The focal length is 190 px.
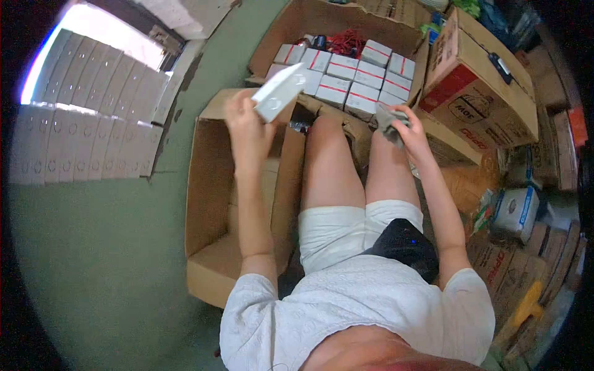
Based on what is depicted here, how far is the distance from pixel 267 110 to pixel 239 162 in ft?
0.342

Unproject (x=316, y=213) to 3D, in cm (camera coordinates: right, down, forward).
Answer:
(3.8, 6.7, 51.0)

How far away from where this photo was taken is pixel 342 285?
24.2 centimetres

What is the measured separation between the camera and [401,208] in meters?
0.466

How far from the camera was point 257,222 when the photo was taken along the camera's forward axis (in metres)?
0.352

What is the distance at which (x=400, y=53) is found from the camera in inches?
25.16

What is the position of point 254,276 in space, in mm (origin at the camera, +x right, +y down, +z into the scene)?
(-82, 154, 300)

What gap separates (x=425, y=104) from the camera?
1.792 feet

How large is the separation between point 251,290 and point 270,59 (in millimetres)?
824

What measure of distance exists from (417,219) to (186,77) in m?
0.746

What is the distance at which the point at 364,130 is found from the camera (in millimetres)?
654

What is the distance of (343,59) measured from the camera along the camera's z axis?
2.231 ft

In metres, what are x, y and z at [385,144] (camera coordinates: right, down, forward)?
(0.252, -0.133, 0.533)

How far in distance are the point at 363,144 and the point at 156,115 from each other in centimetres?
64.6

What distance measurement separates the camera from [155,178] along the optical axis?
16.72 inches

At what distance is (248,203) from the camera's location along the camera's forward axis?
33.7cm

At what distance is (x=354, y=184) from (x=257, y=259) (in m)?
0.325
